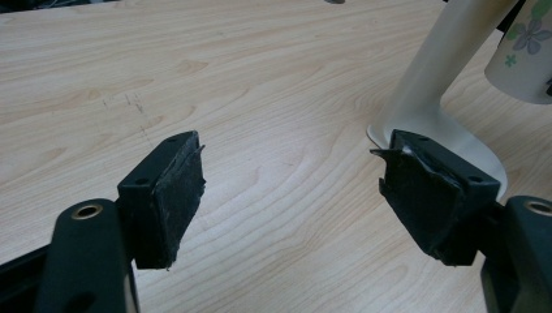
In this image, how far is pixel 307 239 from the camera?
0.217m

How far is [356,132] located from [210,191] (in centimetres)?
16.3

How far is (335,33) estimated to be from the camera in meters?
0.429

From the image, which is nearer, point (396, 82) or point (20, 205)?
point (20, 205)

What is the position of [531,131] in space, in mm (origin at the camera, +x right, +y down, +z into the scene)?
(317, -32, 348)

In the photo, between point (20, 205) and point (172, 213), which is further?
point (20, 205)

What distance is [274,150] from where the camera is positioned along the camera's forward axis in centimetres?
26.7

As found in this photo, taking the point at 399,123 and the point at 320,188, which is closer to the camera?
the point at 320,188

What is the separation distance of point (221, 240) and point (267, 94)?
173mm

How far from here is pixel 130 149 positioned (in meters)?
0.244

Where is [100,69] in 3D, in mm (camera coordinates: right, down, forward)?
(-188, -93, 301)

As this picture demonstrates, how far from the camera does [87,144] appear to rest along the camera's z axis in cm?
24.0

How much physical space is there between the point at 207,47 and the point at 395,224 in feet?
0.968

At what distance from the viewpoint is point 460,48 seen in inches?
9.26

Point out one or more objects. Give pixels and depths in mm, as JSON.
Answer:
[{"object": "white stand", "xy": [419, 93], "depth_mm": 259}]

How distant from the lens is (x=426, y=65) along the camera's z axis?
0.232m

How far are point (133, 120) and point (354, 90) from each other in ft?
0.814

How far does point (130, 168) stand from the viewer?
9.13 inches
